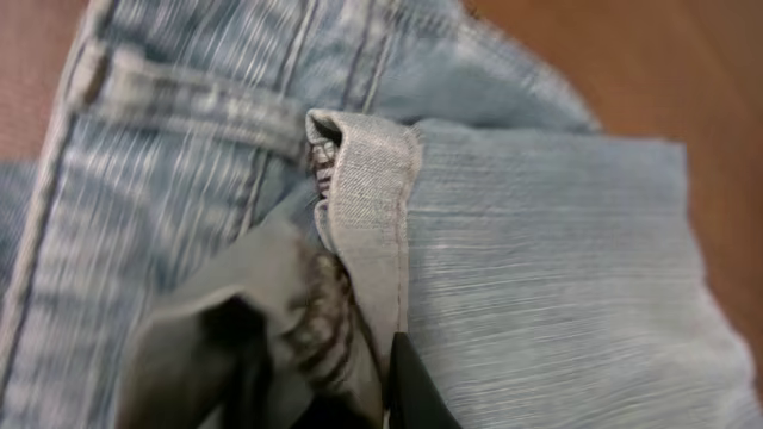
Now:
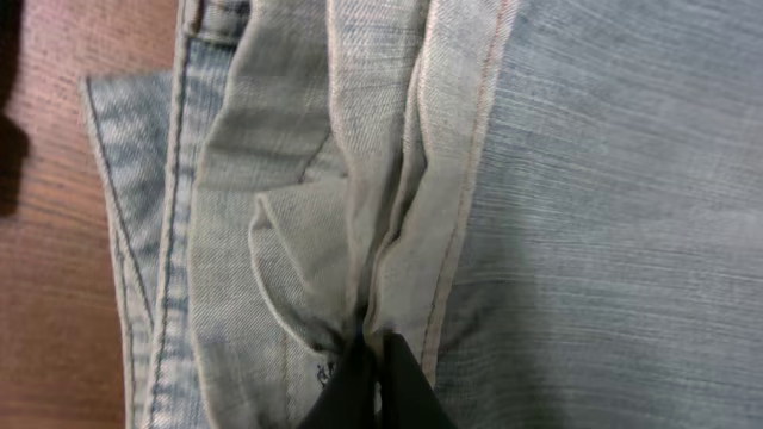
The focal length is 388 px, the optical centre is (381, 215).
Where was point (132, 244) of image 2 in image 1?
out of view
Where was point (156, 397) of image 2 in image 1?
out of view
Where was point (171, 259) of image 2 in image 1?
out of view
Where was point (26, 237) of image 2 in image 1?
out of view
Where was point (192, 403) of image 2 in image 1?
out of view
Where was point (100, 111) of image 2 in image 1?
out of view
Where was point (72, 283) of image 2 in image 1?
out of view
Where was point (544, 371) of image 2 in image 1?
out of view
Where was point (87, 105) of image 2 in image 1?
out of view
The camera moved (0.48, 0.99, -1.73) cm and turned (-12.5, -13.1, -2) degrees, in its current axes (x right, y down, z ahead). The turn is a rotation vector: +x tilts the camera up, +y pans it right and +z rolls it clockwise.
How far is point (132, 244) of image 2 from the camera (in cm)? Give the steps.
Match in image 1: out of view, so can't triangulate
Depth by eye ≈ 12.7 cm
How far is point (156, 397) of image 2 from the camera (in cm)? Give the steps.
Match in image 1: out of view, so can't triangulate
Depth by eye ≈ 12.4 cm
